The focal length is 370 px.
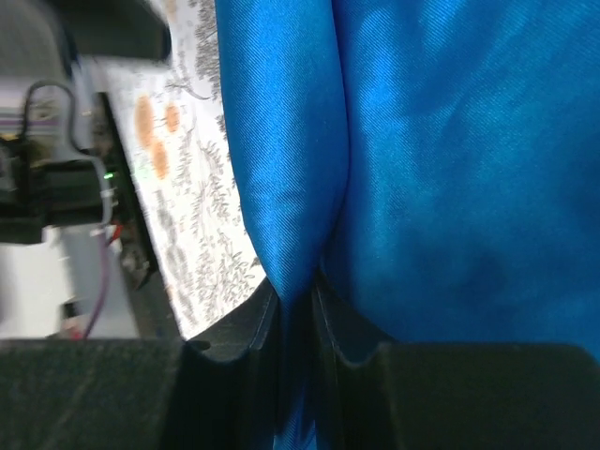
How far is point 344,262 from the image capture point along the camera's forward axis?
0.447 feet

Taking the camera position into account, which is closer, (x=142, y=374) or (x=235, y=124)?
(x=142, y=374)

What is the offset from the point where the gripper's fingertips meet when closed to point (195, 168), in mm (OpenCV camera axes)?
(-64, -57, 80)

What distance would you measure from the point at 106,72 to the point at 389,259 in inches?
13.86

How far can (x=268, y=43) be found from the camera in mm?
118

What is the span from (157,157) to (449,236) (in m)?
0.23

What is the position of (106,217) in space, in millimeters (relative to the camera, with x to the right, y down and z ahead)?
(-183, -11, 346)

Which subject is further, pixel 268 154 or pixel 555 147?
pixel 268 154

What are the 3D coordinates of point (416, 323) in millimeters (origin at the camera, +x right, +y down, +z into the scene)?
(38, 31, 119)

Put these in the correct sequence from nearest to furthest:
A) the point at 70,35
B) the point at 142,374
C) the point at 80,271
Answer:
the point at 142,374 < the point at 70,35 < the point at 80,271

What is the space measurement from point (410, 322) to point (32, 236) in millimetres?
321

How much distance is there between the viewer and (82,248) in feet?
1.90

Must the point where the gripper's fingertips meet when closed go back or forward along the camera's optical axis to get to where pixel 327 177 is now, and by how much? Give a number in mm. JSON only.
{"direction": "back", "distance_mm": 27}

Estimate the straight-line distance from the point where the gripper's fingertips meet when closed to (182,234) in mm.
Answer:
138

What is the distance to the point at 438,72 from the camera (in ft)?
0.34

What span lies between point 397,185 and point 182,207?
175mm

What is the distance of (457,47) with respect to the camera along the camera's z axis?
98 millimetres

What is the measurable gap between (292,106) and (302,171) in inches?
0.82

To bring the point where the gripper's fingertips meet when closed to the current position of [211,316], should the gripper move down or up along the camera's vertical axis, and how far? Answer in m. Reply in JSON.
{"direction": "down", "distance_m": 0.038}

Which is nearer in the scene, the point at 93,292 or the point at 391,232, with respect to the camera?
the point at 391,232

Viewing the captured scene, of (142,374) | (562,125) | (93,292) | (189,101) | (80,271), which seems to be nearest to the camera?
(142,374)

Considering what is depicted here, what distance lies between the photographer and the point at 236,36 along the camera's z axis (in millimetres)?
120

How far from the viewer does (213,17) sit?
0.19 meters

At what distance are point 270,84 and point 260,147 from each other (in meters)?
0.02

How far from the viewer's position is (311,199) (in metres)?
0.12

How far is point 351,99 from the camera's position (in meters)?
0.13

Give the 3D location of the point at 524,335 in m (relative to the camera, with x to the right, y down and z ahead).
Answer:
(0.058, 0.027, 0.095)
